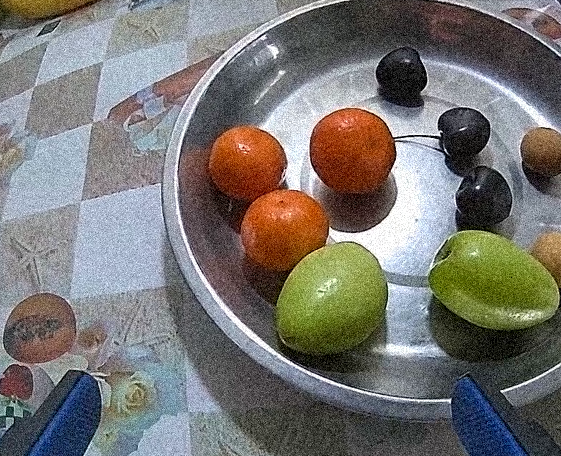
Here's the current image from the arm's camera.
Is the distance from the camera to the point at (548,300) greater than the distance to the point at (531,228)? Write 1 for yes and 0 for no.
0

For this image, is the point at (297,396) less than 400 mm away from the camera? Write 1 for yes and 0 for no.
1

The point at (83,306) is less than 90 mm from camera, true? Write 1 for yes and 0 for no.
0

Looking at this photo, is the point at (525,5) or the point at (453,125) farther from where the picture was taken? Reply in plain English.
Looks like the point at (525,5).

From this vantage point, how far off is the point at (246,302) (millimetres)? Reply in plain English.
I'd estimate 179 mm.

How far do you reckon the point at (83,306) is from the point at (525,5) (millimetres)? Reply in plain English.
I get 360 mm.

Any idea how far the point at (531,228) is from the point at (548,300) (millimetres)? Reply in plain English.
Approximately 52 mm.

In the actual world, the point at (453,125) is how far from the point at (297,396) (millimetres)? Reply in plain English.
146 mm

